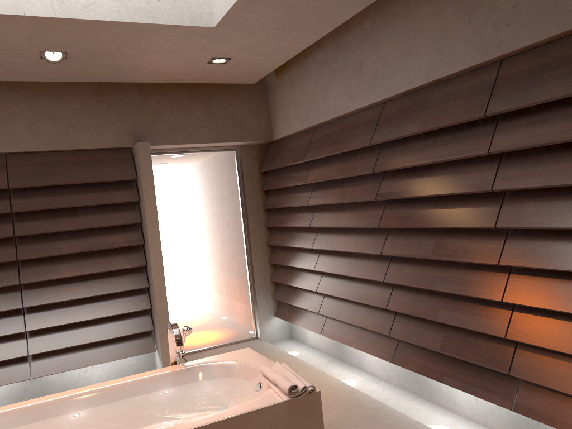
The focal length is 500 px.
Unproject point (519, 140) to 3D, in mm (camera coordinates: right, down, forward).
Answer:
(1108, -352, 2354)

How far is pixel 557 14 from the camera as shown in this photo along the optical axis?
86.0 inches

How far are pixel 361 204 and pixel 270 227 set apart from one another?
1.67 meters

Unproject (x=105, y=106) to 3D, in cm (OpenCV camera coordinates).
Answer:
(-156, -93, 426)

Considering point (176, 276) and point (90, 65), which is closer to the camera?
point (90, 65)

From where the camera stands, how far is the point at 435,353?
312cm

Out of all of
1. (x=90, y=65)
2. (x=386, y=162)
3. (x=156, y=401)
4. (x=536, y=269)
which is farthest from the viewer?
(x=90, y=65)

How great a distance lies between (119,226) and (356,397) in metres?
2.42

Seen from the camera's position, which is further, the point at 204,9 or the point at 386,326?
the point at 386,326

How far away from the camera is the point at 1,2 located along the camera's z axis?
256 cm

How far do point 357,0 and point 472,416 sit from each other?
8.49 feet

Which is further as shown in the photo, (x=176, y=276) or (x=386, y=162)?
(x=176, y=276)

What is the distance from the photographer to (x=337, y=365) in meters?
4.29

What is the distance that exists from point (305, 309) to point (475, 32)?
2790mm

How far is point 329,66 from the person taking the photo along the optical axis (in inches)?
153

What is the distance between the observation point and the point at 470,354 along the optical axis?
109 inches

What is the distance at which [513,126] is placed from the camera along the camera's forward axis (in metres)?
2.43

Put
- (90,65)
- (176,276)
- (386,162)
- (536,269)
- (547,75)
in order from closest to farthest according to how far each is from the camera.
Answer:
1. (547,75)
2. (536,269)
3. (386,162)
4. (90,65)
5. (176,276)

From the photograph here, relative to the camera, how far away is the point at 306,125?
14.1 ft

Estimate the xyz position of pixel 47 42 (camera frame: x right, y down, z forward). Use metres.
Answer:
(-1.46, -1.05, 3.03)

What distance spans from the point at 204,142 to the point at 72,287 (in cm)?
171

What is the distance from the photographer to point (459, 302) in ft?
9.45

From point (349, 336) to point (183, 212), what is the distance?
2.00 metres
